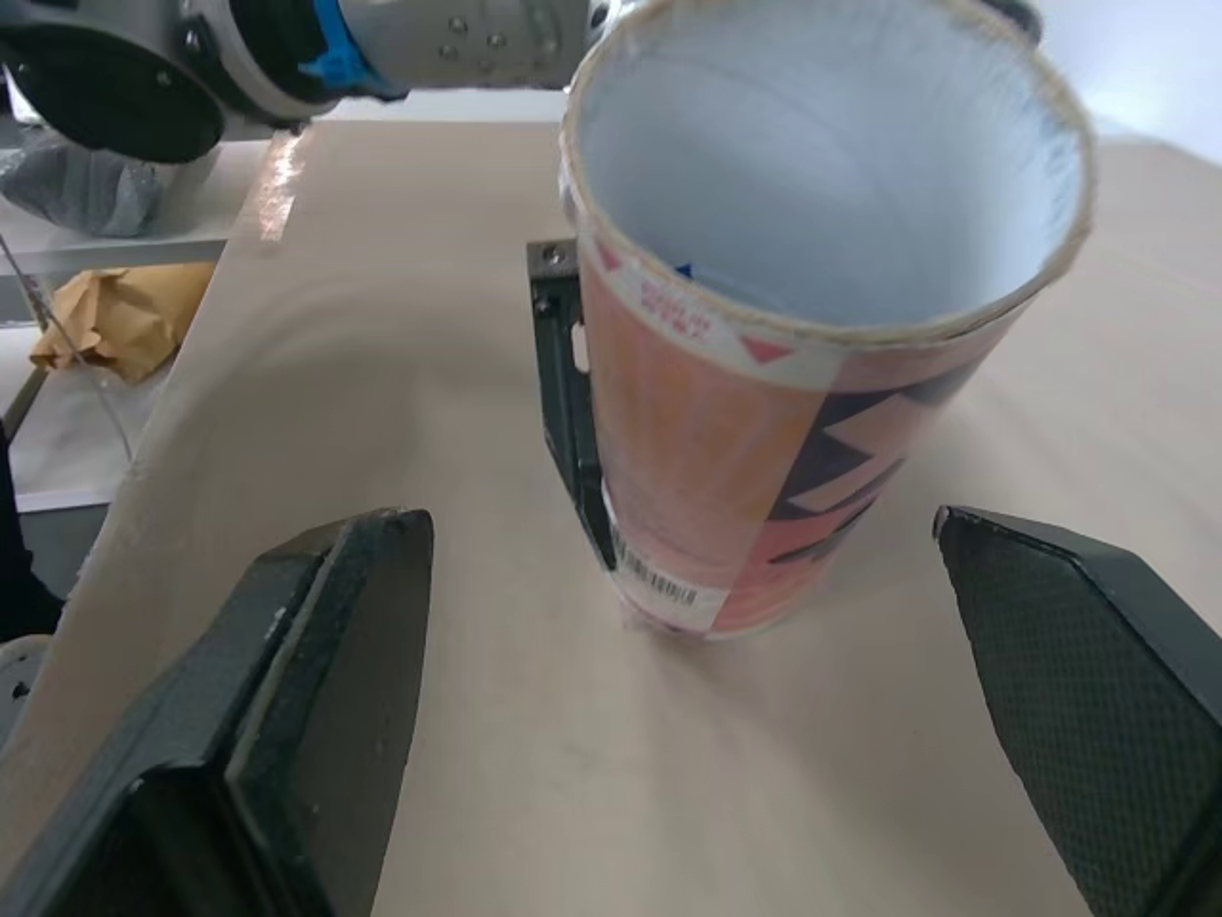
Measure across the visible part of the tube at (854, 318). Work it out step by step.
True span: about 6.2 cm
Edges: (587, 318), (1016, 318)
Span in pixels = 1016 - 587 = 429 px
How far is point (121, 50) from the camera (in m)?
0.23
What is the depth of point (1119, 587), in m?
0.07
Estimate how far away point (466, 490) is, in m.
0.25
